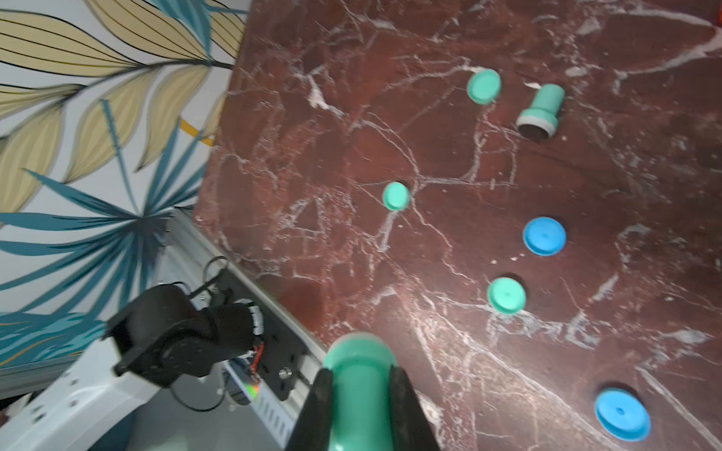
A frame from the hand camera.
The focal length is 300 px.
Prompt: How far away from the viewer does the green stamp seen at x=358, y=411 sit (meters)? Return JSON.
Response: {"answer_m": 0.080}

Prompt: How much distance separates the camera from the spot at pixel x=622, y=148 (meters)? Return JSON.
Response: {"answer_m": 0.208}

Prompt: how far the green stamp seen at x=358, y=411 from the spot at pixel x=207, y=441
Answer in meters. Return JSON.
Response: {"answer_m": 0.513}

